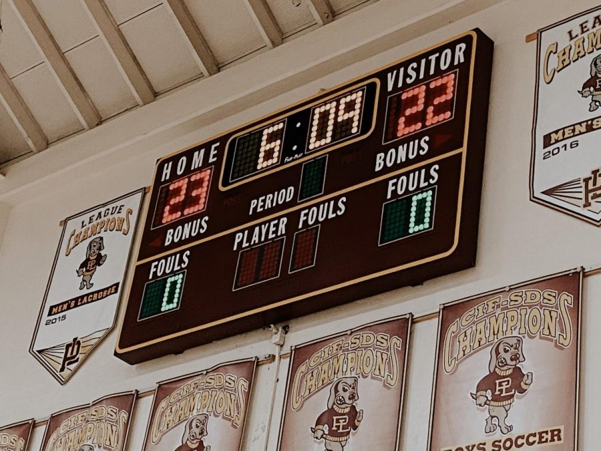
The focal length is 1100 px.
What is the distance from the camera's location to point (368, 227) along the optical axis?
6055 millimetres

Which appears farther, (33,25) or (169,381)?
(33,25)

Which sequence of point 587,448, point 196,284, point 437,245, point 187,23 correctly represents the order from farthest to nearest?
1. point 187,23
2. point 196,284
3. point 437,245
4. point 587,448

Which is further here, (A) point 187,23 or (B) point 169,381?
(A) point 187,23

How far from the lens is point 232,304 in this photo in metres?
6.46

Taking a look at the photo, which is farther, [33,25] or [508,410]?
[33,25]

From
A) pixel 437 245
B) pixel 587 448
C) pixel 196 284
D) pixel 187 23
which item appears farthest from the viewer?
pixel 187 23

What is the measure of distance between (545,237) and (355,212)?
44.2 inches

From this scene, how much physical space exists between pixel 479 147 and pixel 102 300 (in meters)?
3.07

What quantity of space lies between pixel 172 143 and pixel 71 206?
1.08 metres

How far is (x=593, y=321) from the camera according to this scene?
201 inches

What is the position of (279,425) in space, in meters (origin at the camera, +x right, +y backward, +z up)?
(-0.12, -6.02, -1.10)

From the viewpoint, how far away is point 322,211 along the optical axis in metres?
6.37

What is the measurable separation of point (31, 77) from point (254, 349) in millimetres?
3764

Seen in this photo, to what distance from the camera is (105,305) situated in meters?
7.71

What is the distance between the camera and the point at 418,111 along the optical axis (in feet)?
20.8

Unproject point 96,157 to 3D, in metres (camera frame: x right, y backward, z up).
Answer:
(-1.58, -8.52, 0.53)

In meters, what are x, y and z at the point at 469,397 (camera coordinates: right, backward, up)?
(0.81, -5.27, -0.83)

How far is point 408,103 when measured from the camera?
6422 mm

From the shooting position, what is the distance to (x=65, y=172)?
8.74m

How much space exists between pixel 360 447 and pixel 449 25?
2866mm

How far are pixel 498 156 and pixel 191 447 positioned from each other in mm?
2425

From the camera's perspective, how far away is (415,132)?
6246 mm
